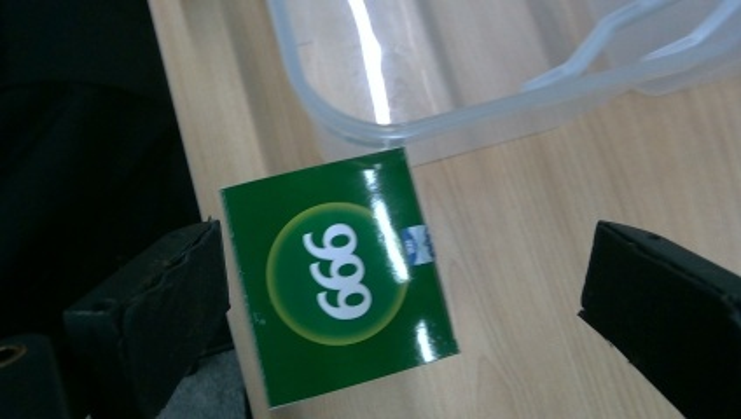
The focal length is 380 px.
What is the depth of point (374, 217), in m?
0.147
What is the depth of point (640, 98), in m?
0.249
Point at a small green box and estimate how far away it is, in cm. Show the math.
Location: (332, 248)
Edges: (311, 168), (364, 380)
Apparent span = sqrt((364 - 311)^2 + (380 - 168)^2) = 219 px
Physical span ≈ 8.2 cm
Depth = focal length * physical span / apparent span = 380 * 8.2 / 219 = 14.2 cm
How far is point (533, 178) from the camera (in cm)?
23.5
